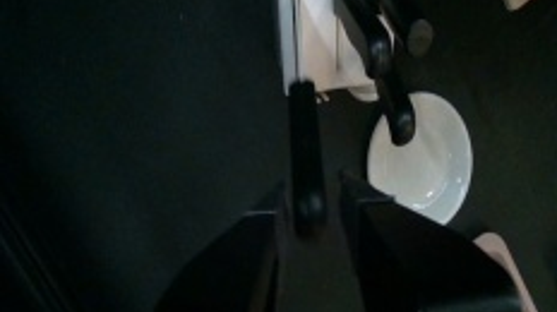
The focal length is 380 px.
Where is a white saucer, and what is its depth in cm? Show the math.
Location: (430, 176)
Opposite edges: (375, 128), (470, 175)
Apparent span = √((470 − 375)² + (175 − 128)²) = 106 px
True span ≈ 9.2 cm
Distance = focal length × true span / apparent span = 380 × 9.2 / 106 = 33.0 cm
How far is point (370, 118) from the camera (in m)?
0.333
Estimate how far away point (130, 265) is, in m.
0.334
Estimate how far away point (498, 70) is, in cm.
33.5
